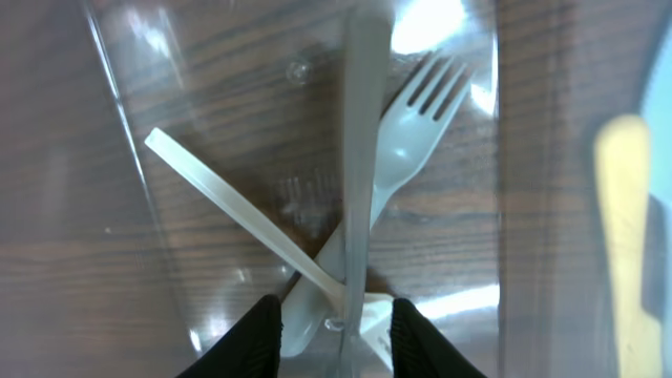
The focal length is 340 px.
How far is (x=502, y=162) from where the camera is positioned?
0.147 metres

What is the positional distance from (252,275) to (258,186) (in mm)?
48

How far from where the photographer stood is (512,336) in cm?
17.4

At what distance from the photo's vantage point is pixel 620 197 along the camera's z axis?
143mm

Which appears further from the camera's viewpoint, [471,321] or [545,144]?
[471,321]

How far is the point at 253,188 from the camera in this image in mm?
157

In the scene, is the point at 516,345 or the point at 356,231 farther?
the point at 516,345

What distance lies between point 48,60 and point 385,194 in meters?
0.157

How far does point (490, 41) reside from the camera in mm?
133

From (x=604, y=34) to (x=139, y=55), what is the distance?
7.37 inches

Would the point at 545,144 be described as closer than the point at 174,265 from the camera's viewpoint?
Yes

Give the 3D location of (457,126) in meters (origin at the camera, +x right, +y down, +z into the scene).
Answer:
(0.051, -0.027, 0.144)

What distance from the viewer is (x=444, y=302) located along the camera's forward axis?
6.68 inches

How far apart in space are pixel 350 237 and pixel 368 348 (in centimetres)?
6.1

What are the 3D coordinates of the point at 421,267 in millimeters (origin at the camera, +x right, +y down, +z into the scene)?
(41, 37, 165)

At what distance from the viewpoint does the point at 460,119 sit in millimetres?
143

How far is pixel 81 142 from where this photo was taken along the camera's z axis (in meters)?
0.156

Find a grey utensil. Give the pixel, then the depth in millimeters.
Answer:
[357, 158], 143 millimeters
